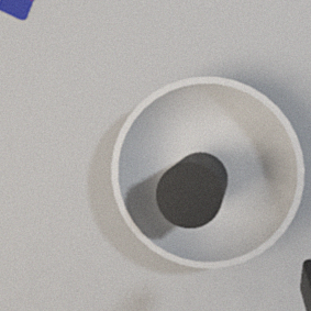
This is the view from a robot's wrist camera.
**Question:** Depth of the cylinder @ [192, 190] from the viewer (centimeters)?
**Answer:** 20

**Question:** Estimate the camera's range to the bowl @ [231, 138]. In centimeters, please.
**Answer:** 24

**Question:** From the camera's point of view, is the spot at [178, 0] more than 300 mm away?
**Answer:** no

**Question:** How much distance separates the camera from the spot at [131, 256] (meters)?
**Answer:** 0.26

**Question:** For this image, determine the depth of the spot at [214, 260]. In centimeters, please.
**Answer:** 23

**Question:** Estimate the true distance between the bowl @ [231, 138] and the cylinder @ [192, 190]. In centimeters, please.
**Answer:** 5

